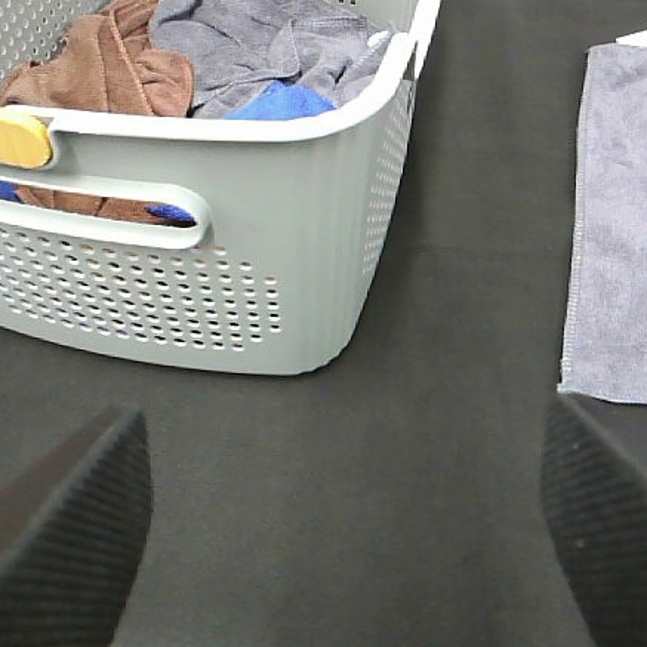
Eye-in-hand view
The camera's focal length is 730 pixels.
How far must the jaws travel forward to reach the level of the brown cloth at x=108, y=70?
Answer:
about 39.9 centimetres
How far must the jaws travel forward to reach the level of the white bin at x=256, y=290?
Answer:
about 20.7 centimetres
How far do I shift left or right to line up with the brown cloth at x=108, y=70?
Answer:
14.7 centimetres left
